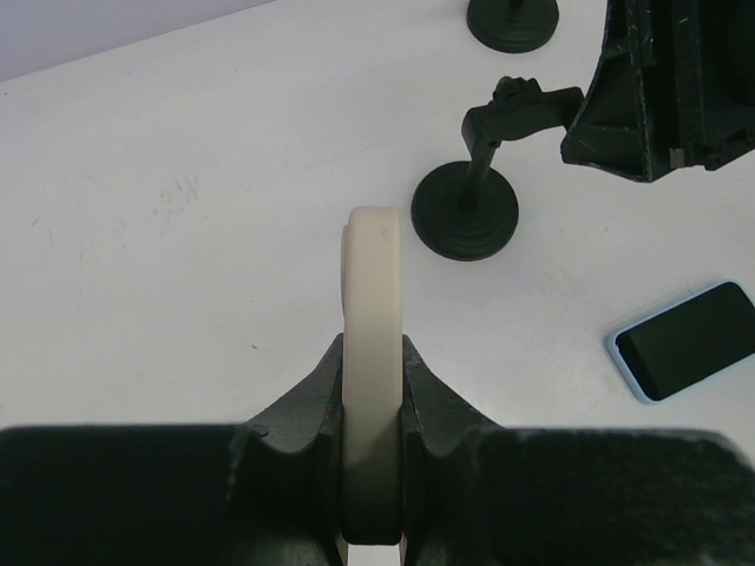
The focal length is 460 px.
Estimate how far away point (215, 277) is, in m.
0.477
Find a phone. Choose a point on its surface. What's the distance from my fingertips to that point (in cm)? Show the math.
Where the fingertips would meet: at (374, 343), depth ≈ 14.9 cm
Phone: at (682, 344), depth ≈ 43.5 cm
Forward = object depth - fingertip depth = 43.5 - 14.9 = 28.6 cm
Right of the fingertips ≈ 28.9 cm
Down from the fingertips ≈ 3.5 cm
Distance = √(forward² + right² + down²) = √(28.6² + 28.9² + 3.5²) = 40.8 cm
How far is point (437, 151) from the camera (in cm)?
51.8
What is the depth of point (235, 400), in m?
0.439
